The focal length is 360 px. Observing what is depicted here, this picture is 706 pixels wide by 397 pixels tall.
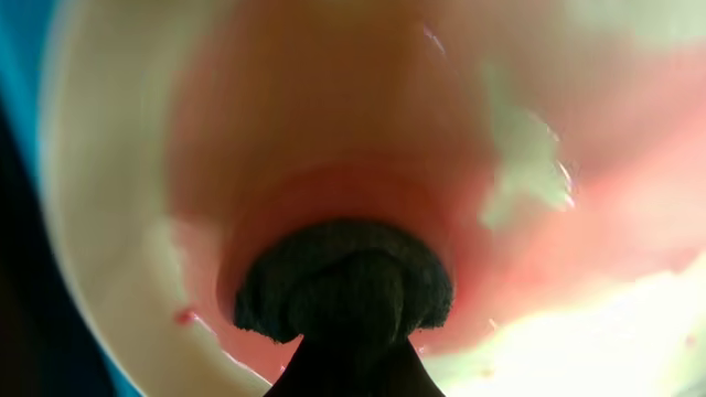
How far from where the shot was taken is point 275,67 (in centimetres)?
6.6

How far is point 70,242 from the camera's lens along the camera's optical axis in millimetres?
78

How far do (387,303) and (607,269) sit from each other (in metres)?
0.055

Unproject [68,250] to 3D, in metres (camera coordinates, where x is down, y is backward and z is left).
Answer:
(0.012, -0.079, 0.064)

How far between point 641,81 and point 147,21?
9.0cm

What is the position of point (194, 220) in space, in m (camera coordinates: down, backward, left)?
(0.005, -0.080, 0.036)

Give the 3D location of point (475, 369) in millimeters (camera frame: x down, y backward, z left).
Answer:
(48, -100, -34)

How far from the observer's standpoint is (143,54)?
6.4cm

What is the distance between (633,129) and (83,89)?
10.5 cm

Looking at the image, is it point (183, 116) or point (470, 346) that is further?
point (470, 346)

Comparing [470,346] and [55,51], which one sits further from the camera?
[470,346]

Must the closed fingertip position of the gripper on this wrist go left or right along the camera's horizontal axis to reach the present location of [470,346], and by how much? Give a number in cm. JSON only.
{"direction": "right", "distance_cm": 3.2}

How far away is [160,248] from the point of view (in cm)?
8.3

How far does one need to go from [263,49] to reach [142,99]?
0.083ft

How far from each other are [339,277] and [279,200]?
0.021m

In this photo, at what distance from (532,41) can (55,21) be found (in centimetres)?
8.2

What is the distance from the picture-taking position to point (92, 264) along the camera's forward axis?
0.082 metres

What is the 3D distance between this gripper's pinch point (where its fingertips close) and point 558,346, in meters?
0.056

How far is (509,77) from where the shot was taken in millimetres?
67

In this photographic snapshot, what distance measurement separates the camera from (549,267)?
3.32 inches

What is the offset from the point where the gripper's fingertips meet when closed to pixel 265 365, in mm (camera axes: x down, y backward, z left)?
(15, -9, 25)

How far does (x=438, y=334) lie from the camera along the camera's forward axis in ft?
0.311

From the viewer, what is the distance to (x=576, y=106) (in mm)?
68

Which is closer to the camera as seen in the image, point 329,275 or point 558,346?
point 329,275
